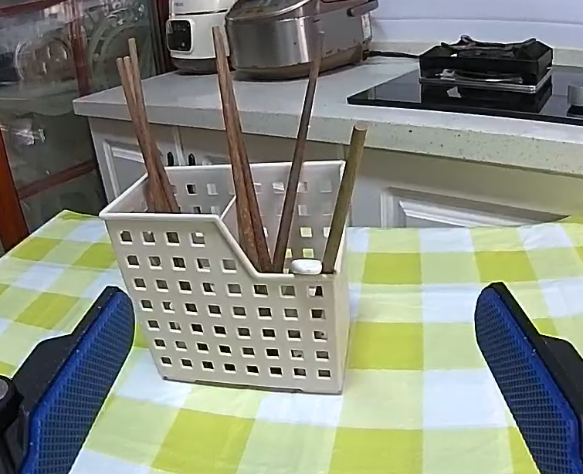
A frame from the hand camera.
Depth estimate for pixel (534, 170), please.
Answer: 51.8 centimetres
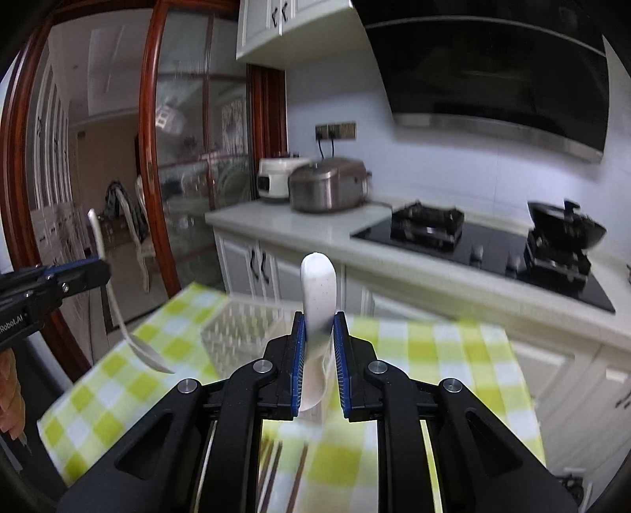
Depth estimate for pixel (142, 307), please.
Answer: 172.4 centimetres
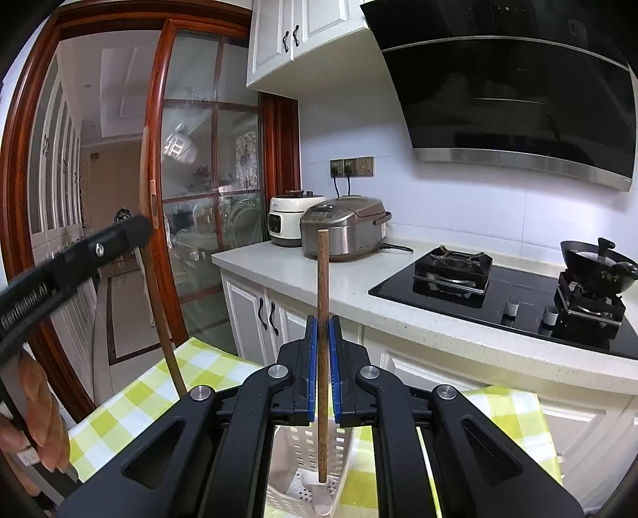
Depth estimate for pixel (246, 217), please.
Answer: 135.4 centimetres
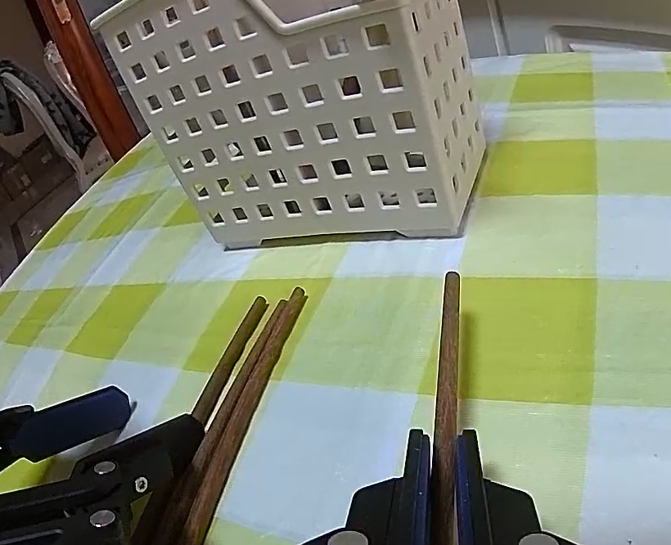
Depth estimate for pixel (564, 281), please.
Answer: 17.6 centimetres
